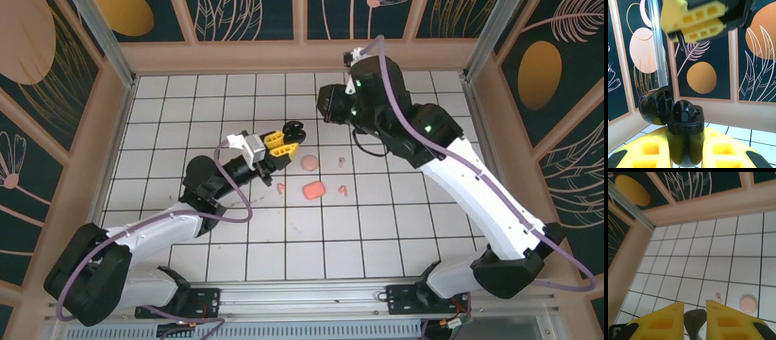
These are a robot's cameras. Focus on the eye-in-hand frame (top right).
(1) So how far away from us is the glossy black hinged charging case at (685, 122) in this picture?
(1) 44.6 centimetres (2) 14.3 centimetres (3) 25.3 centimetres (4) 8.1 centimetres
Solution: (4)
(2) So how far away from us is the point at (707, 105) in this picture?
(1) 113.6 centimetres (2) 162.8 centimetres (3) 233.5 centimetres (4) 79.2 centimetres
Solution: (4)
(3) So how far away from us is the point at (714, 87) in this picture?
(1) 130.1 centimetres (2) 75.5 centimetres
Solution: (2)
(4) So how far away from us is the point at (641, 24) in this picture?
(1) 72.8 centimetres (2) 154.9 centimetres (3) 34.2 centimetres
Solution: (1)
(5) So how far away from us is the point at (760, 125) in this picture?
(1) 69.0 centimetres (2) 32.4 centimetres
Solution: (1)
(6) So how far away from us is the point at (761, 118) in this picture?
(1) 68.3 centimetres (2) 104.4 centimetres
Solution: (1)
